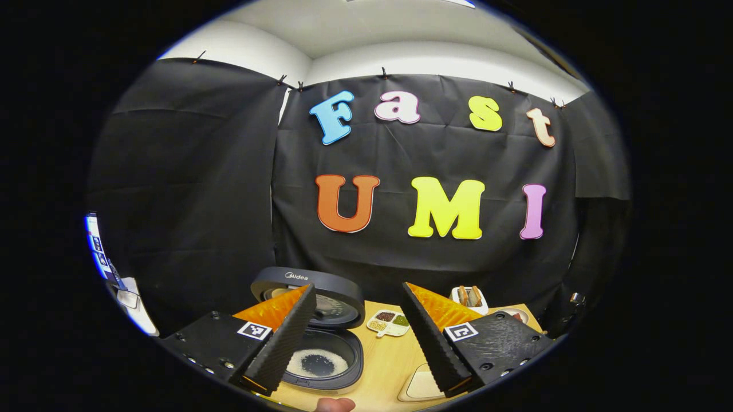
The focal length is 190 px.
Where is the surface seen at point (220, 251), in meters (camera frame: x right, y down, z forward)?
(-0.677, 0.230, 0.634)

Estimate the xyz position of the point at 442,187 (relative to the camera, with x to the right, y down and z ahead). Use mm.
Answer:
(330, -102, 734)

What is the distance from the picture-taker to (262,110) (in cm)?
73.0

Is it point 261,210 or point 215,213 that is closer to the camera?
point 215,213

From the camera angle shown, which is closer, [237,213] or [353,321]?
[353,321]

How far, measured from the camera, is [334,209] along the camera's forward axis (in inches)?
33.18

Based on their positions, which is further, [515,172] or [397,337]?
[515,172]

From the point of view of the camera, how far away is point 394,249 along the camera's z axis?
0.782 metres

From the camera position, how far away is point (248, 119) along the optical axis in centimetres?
67.6

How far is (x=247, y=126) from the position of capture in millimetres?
686

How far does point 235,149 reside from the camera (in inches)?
26.08

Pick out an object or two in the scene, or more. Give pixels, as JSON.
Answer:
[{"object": "rice cooker", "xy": [320, 343]}]

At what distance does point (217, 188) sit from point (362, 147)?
2.326 feet

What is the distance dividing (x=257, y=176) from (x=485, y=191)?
1.070m

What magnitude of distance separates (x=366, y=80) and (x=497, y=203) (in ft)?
3.181

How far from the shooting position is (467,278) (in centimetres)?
67.4

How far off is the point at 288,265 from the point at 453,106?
1.276 meters

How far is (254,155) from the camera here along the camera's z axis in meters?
0.758
